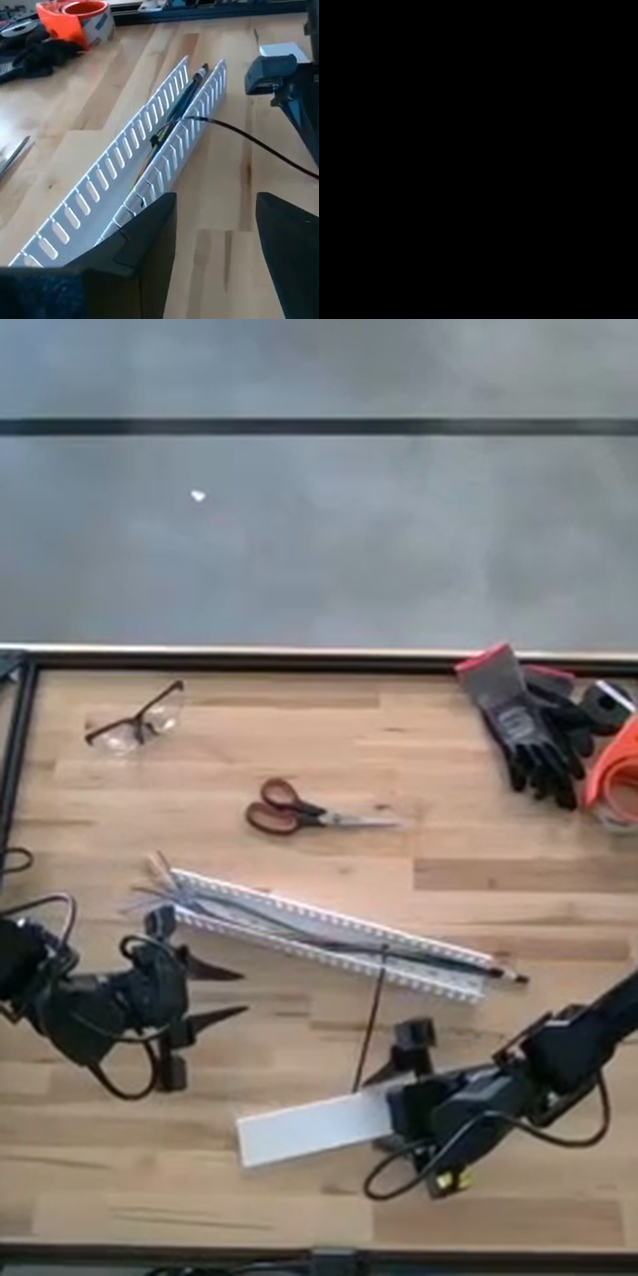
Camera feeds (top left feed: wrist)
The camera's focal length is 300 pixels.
<question>In order to align with the ziptie at 264,146, should the arm translate left or right?</question>
<answer>right</answer>
<question>After going 100 mm forward, am I still short of the ziptie at 264,146? Answer yes or no.</question>
<answer>yes</answer>
